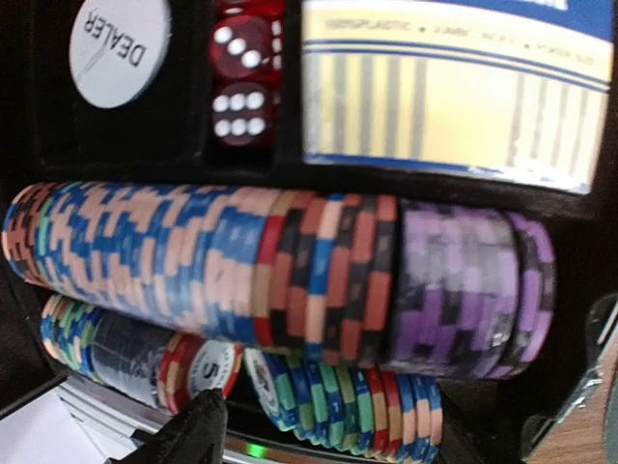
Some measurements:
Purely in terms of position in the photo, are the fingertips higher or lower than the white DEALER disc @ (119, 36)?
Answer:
lower
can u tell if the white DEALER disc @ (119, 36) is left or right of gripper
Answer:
left
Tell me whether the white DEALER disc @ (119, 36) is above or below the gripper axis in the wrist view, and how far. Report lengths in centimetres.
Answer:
up by 11.4
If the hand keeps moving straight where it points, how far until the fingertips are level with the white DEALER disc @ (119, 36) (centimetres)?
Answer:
3.2
